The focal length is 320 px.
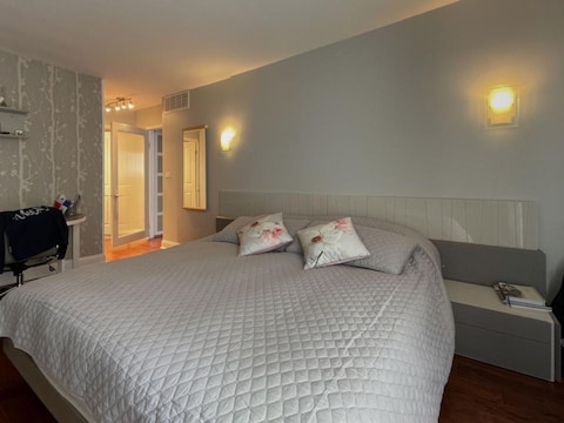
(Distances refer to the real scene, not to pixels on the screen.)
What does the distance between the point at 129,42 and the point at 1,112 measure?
5.08ft

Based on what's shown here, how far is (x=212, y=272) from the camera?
1823mm

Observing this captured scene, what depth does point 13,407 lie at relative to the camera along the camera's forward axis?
1587 millimetres

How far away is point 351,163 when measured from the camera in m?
2.90

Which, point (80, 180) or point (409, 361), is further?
point (80, 180)

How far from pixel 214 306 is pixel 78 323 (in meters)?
0.50

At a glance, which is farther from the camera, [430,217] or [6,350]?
[430,217]

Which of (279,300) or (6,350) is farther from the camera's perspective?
(6,350)

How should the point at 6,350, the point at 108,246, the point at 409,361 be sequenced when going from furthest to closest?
the point at 108,246, the point at 6,350, the point at 409,361

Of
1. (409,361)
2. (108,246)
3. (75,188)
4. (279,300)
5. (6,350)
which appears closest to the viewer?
(409,361)

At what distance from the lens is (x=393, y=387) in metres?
0.89

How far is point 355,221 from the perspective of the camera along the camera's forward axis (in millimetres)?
2550

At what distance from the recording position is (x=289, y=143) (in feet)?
11.0

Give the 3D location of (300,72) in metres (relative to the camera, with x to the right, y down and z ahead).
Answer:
(0.19, -1.40, 3.22)

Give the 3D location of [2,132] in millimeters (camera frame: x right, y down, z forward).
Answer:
(-2822, -804, 3335)

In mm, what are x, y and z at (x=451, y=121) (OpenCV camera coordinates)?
(1273, -673, 2363)

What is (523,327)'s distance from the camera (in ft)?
5.69

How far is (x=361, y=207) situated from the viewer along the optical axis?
2820 millimetres

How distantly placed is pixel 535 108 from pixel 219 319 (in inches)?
92.8

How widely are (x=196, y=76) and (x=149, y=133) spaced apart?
7.02 ft

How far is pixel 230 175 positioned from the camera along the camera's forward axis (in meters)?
3.94

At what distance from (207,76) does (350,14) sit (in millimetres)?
2048

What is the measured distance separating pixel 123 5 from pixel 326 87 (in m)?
1.74
